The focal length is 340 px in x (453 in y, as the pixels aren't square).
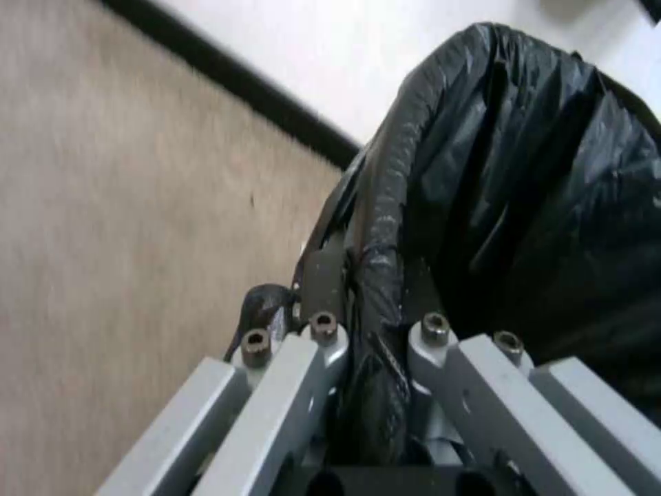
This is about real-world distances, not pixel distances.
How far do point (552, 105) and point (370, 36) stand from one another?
36.2 centimetres

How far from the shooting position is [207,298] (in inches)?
15.79

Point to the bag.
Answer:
(375, 275)

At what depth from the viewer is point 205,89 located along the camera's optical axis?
21.07 inches

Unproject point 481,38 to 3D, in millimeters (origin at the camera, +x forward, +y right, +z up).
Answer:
(166, 76, 79)

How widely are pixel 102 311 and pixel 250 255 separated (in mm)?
174

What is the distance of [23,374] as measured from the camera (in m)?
0.305

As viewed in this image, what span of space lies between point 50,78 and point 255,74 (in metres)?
0.274

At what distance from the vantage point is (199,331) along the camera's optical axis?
382 millimetres

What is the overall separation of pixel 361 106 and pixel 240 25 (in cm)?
21.0

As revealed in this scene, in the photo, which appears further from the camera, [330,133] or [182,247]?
[330,133]

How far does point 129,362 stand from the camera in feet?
1.124

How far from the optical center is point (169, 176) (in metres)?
0.446

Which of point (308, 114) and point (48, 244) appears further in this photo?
point (308, 114)

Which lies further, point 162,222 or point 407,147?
point 162,222

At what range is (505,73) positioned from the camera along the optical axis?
0.171 meters

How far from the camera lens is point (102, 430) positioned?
31.5cm

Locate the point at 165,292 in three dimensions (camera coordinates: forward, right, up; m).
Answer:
(0.384, -0.188, -0.036)
